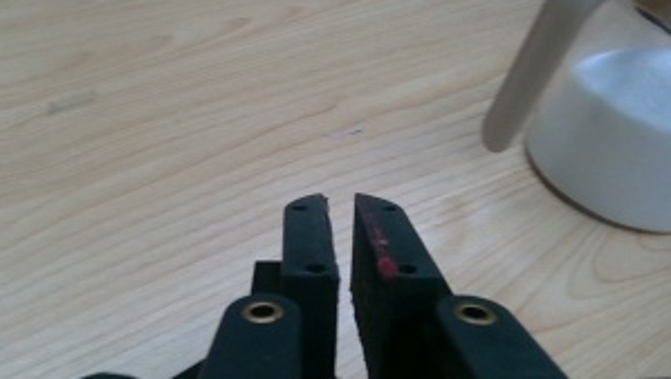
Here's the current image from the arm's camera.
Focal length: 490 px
farther one between pixel [113, 341] and the jar seen at [654, 117]	The jar seen at [654, 117].
depth reading for pixel [366, 122]	23.2 centimeters.
pixel [458, 135] compared to pixel [234, 164], nearer	Pixel [234, 164].
camera-to-pixel [454, 84] distance	26.4 centimeters.
range the jar seen at [654, 117] to pixel [454, 84]	10.4 centimeters.
